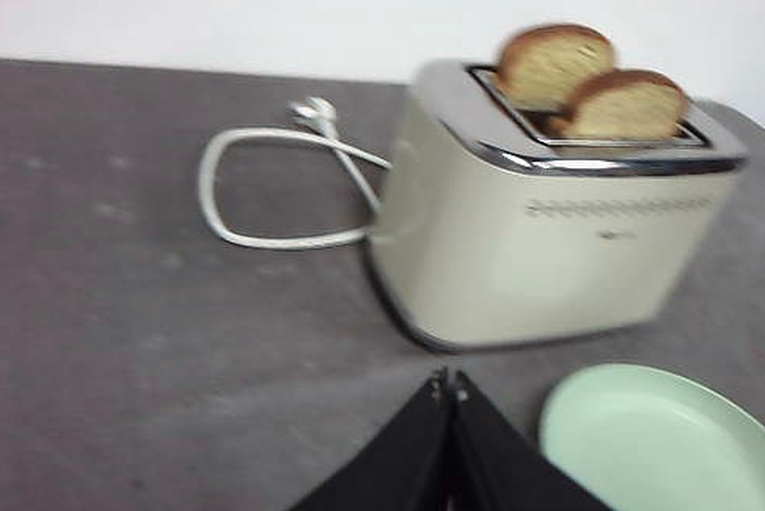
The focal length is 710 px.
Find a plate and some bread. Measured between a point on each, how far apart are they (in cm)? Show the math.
Plate: pixel (673, 456), depth ~ 50.8 cm
Bread: pixel (621, 107), depth ~ 46.8 cm
Difference in the image plane ~ 24.4 cm
Depth difference = 50.8 - 46.8 = 4.0 cm
Total distance = sqrt(difference in the image plane**2 + depth difference**2) = sqrt(24.4**2 + 4.0**2) = 24.7 cm
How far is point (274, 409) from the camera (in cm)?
46.0
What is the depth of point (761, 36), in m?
1.185
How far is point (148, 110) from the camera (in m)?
0.714
